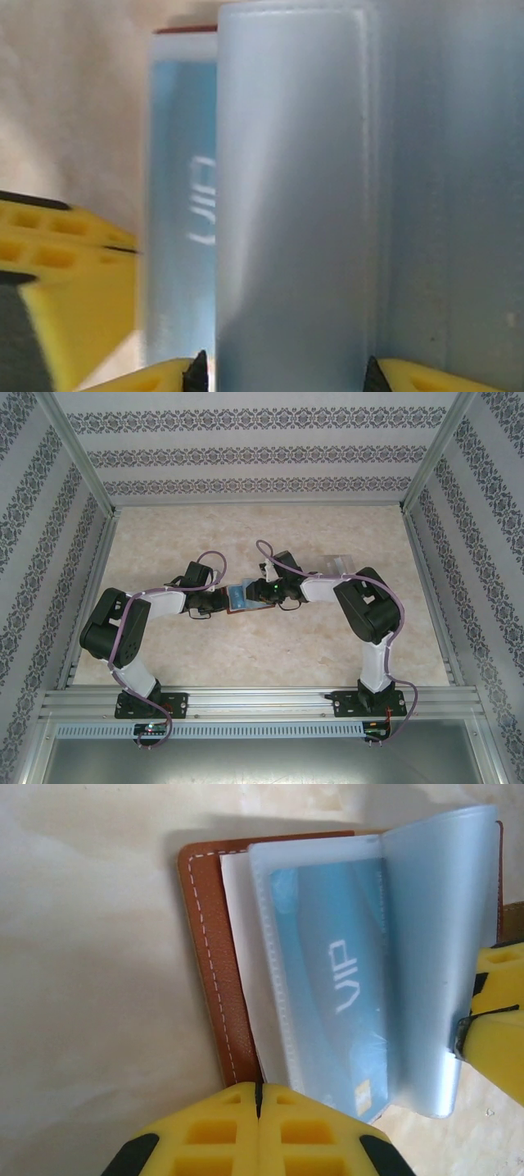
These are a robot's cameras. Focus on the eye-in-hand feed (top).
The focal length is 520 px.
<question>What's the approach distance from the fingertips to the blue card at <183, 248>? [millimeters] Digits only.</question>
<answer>44</answer>
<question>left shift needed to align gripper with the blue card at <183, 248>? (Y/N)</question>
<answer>Y.</answer>
